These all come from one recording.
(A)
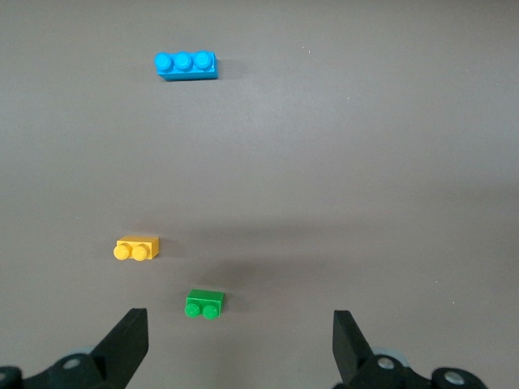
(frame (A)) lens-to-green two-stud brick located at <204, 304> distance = 558mm.
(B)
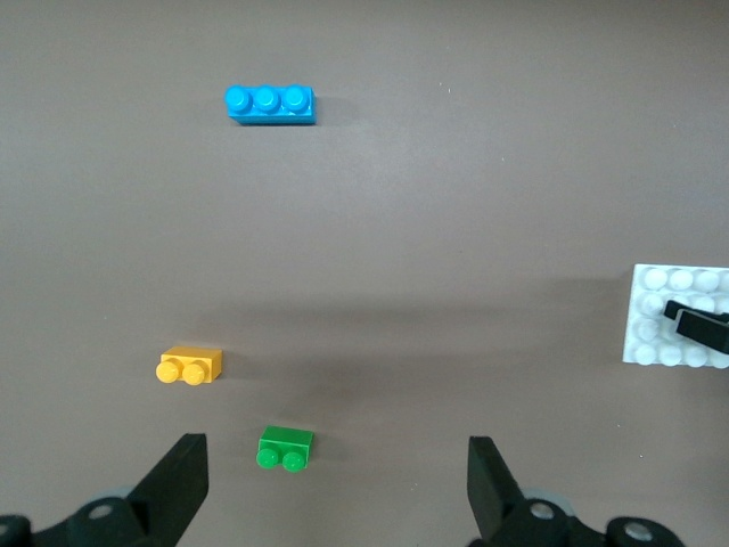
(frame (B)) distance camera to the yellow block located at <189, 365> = 524mm.
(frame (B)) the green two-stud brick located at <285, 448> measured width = 65mm.
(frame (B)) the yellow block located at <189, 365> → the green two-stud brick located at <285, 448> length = 155mm.
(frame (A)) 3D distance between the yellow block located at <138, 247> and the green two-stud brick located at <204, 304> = 154mm.
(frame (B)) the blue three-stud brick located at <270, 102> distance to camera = 480mm.
